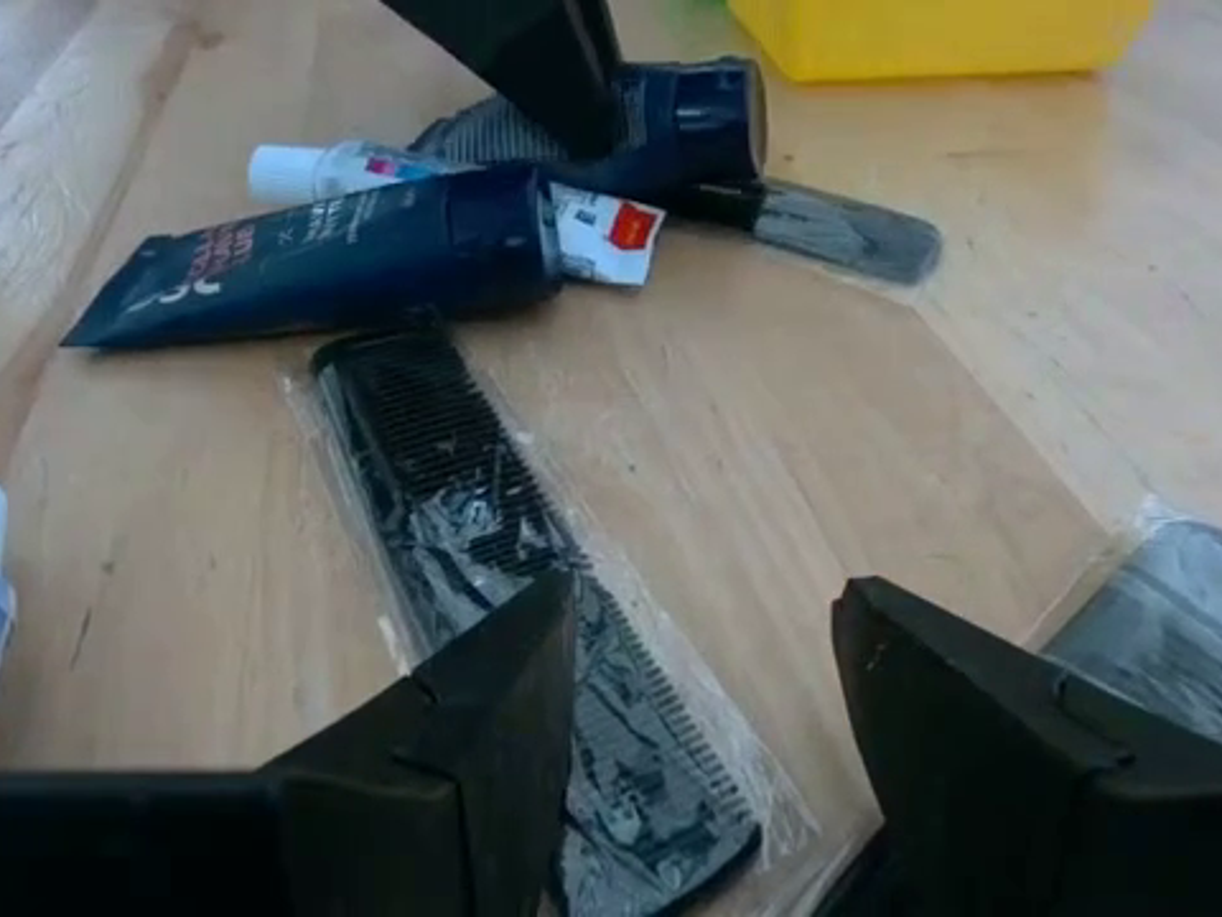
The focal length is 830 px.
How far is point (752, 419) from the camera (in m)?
0.163
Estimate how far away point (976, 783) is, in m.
0.072
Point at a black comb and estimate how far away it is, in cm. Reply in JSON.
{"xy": [660, 824], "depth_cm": 10.4}
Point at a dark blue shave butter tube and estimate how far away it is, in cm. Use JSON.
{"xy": [423, 253], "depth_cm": 16.8}
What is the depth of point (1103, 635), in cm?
12.6
